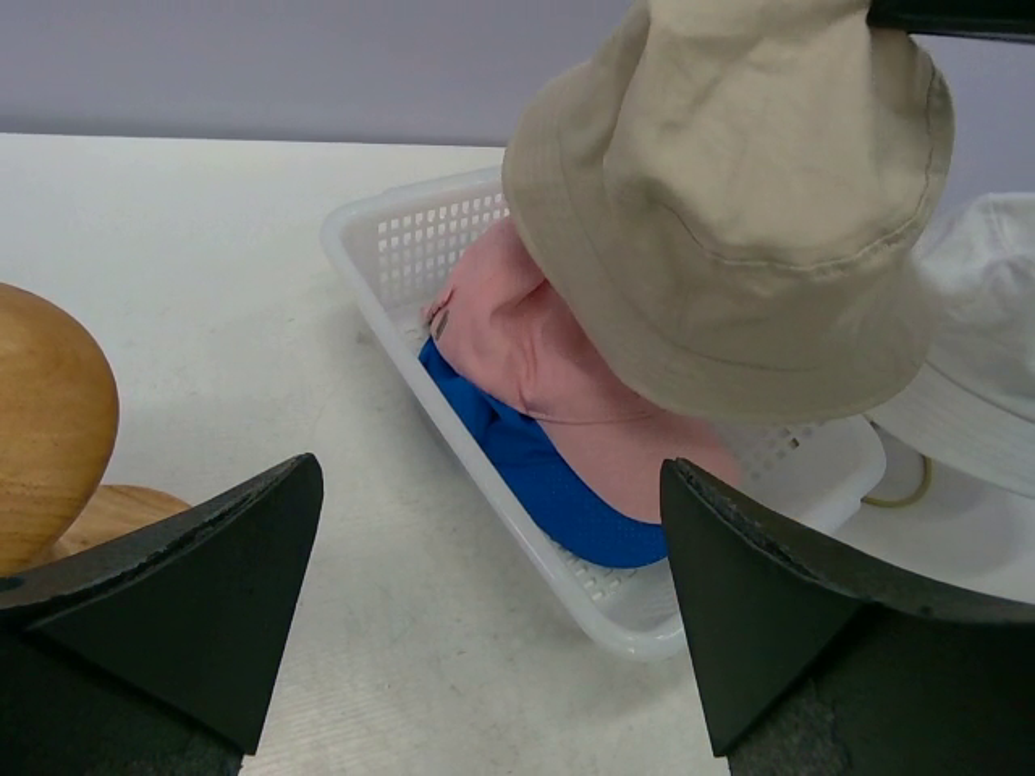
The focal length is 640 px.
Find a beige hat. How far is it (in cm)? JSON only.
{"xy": [723, 186], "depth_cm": 25.5}
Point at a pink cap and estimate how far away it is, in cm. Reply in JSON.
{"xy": [502, 324], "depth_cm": 42.3}
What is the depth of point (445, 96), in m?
0.64
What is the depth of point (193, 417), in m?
0.43
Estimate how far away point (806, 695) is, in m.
0.08
